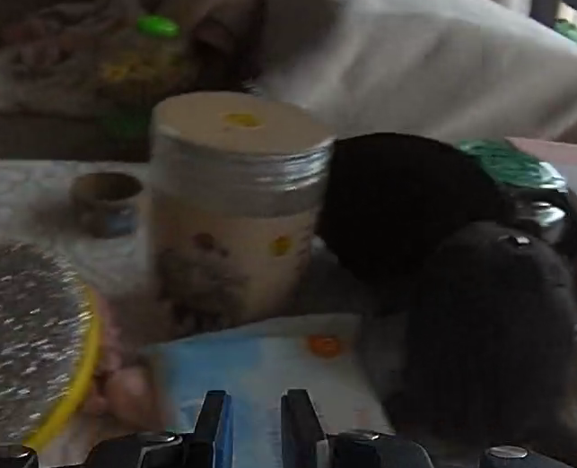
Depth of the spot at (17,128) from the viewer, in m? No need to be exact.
0.65 m.
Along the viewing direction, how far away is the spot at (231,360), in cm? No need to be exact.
25 cm.
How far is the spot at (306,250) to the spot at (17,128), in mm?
486 mm.
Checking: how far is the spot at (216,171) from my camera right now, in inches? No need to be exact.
10 in.
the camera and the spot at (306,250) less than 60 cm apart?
Yes.
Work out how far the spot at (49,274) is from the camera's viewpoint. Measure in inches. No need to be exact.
9 in.
